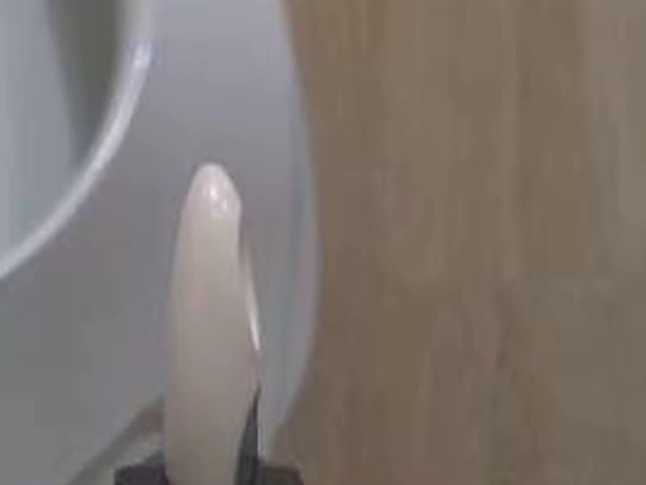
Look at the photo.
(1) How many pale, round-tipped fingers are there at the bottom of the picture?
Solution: There is one pale, round-tipped finger.
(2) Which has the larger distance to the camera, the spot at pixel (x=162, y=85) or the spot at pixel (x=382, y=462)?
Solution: spot at pixel (x=382, y=462)
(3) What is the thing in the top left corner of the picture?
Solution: It is a smooth white object with a curved rim, and it looks like part of a toilet.
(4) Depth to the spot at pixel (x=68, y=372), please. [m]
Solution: 0.252
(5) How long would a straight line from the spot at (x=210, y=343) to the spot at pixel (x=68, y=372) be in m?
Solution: 0.099
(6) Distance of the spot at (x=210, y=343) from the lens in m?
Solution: 0.175
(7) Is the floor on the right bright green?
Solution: No, it's brown.
